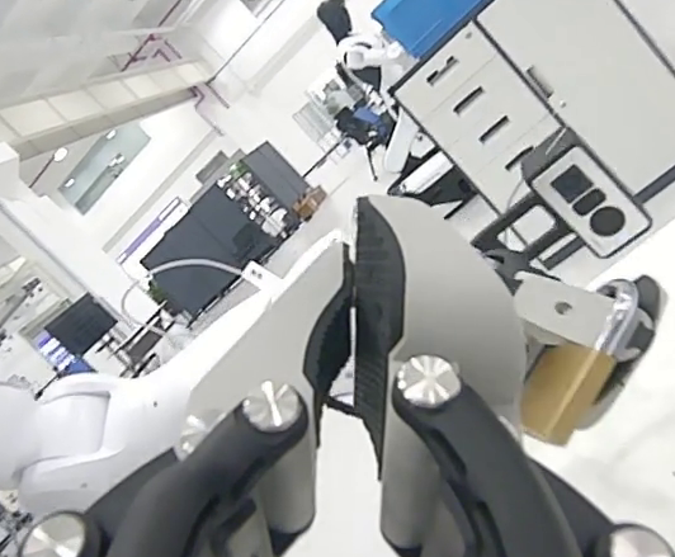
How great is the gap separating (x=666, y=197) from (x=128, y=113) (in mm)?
5120

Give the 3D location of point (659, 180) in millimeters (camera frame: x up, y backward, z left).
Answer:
(304, -1889, -995)

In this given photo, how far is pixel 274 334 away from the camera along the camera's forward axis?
0.330 feet

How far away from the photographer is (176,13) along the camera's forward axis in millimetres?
5869

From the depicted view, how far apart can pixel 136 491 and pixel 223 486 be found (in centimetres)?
1.2

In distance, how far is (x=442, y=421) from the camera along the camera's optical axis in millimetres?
85

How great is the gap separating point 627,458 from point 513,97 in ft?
5.30

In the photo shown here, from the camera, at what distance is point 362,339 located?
0.389ft

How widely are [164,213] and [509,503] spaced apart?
5.78 m

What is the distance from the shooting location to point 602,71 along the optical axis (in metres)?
1.78

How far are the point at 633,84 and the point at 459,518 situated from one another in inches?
79.28

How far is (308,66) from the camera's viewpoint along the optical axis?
5665 millimetres

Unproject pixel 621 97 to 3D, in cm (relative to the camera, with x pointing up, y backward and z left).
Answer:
(54.4, -180.7, -84.8)

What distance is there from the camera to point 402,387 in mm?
90

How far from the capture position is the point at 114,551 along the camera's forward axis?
0.07 m

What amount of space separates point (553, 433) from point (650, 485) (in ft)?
0.66

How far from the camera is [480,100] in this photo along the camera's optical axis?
183.0 centimetres

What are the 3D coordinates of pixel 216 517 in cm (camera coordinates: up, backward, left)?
(-3.0, -7.7, 1.5)
